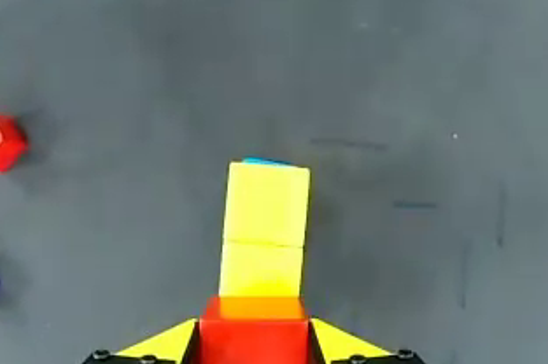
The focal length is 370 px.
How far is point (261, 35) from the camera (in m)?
0.23
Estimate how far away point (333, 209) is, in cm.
22.6
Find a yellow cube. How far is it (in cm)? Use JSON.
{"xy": [268, 195], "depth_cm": 13.7}
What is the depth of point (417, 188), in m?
0.23
